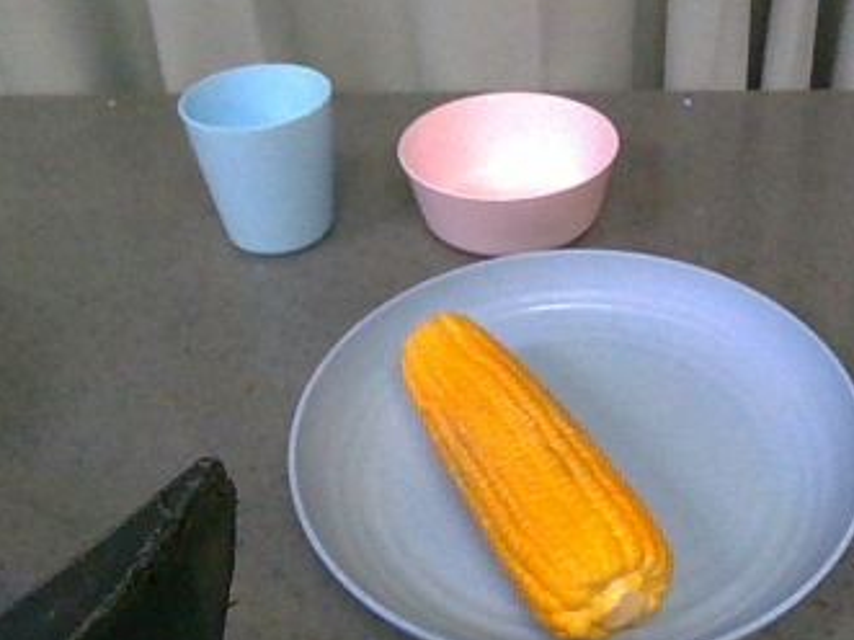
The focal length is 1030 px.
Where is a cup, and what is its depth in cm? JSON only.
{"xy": [256, 156], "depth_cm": 51.2}
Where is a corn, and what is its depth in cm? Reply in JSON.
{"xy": [532, 468], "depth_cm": 35.6}
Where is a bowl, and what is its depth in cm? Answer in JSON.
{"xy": [506, 163], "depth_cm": 61.3}
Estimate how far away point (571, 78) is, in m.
0.726
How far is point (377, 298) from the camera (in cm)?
52.2
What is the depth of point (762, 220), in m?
0.582
